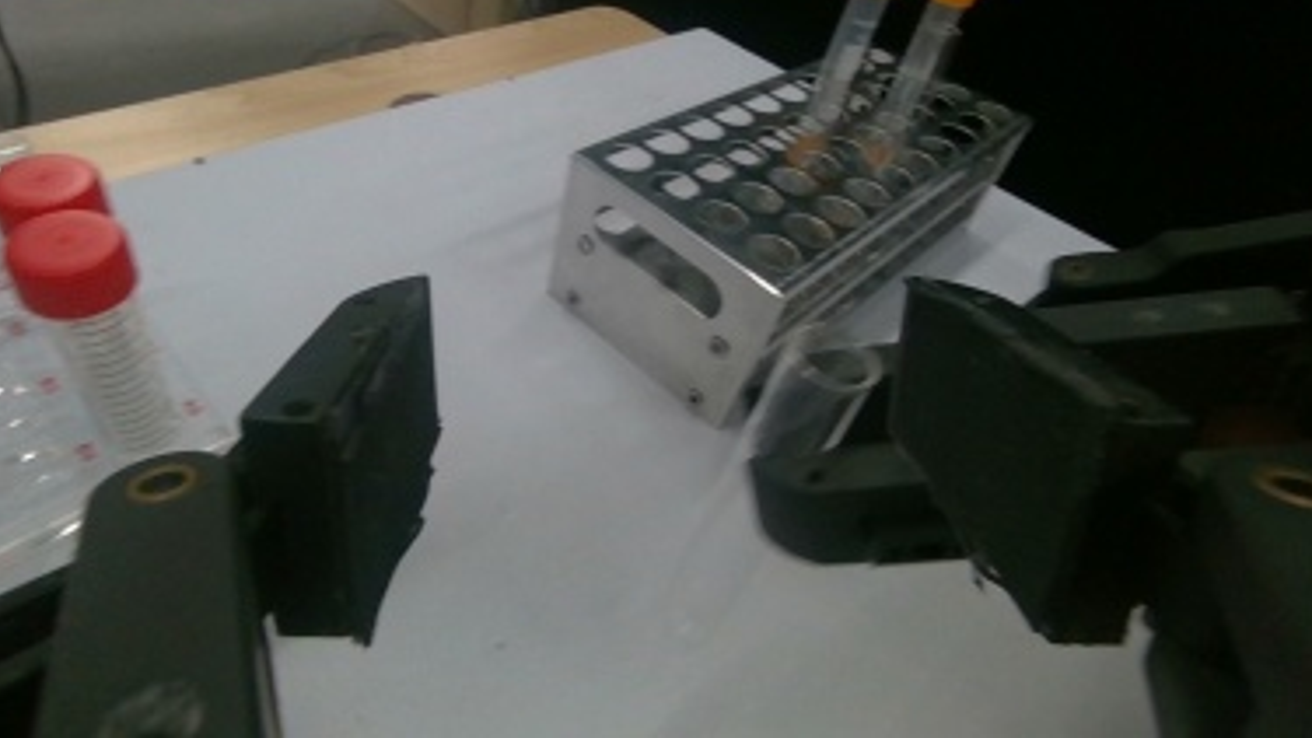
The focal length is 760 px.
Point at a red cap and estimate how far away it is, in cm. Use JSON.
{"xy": [71, 264], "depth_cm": 13.8}
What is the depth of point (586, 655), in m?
0.228
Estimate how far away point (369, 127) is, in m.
0.419
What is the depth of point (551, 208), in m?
0.393
